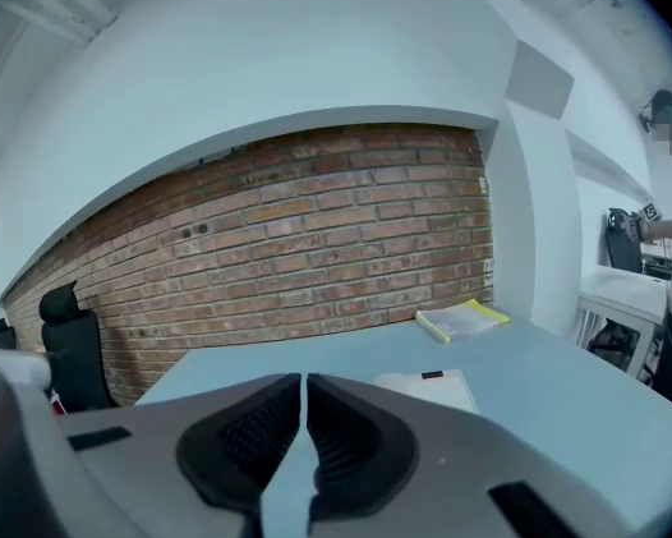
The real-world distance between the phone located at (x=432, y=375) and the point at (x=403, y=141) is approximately 694 millimeters.
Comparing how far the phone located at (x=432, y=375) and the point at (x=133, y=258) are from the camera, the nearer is the phone located at (x=432, y=375).
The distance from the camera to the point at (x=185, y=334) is 603 millimeters.
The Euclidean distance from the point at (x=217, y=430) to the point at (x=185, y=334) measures 816 millimeters.
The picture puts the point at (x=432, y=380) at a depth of 294 millimeters.
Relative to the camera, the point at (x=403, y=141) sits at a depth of 602 millimeters.
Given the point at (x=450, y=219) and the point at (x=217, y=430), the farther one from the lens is the point at (x=450, y=219).
